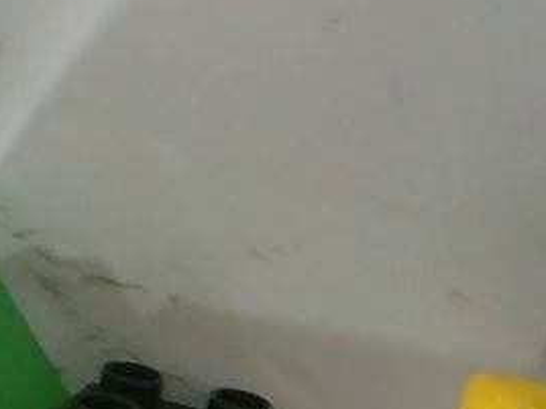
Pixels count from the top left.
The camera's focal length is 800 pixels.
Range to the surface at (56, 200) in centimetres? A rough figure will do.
13 centimetres
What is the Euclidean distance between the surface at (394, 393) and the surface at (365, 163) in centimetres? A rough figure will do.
3 centimetres
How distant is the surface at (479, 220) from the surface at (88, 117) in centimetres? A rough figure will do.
6 centimetres
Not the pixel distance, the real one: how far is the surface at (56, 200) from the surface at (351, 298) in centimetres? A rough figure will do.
5 centimetres
